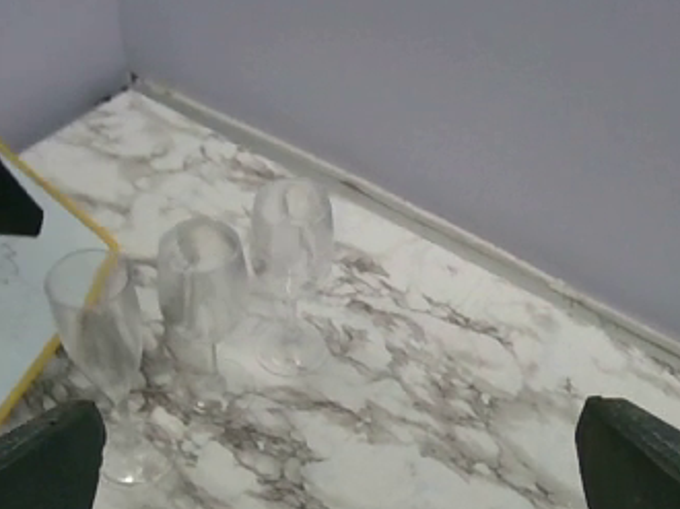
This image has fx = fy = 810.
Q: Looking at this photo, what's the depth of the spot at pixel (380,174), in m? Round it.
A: 0.92 m
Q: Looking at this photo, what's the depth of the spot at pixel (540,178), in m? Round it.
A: 0.79 m
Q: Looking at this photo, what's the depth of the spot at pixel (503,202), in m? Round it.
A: 0.83 m
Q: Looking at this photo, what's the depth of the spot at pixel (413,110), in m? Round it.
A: 0.84 m
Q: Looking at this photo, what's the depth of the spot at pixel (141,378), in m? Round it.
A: 0.72 m
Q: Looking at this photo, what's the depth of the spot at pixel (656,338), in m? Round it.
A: 0.78 m
